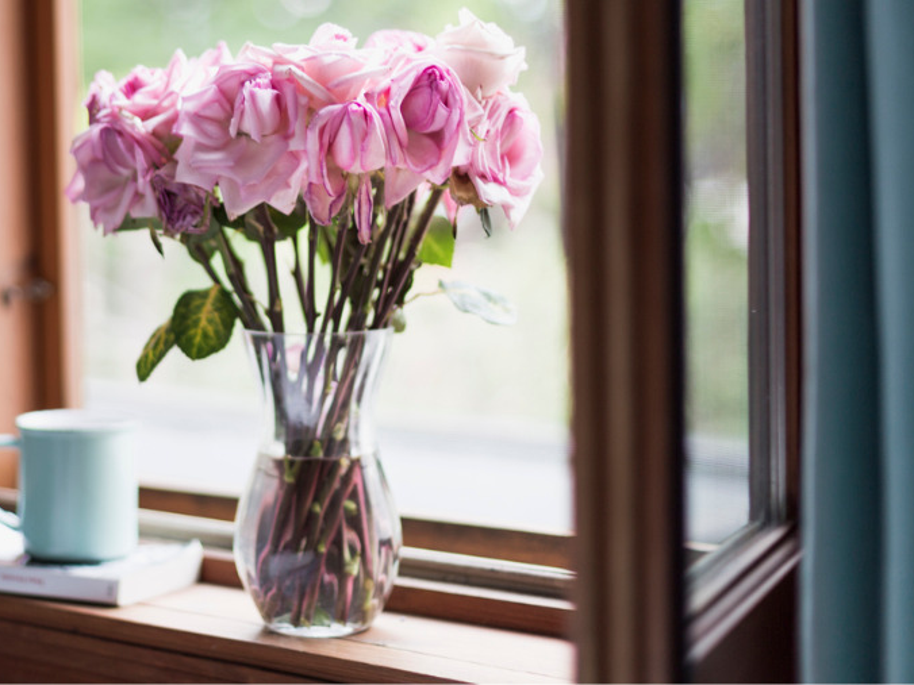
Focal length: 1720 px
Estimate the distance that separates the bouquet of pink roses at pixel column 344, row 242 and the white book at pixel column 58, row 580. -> 0.313m
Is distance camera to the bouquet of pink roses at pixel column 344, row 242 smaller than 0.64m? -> nope
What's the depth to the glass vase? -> 1.097m
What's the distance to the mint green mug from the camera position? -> 1.192m
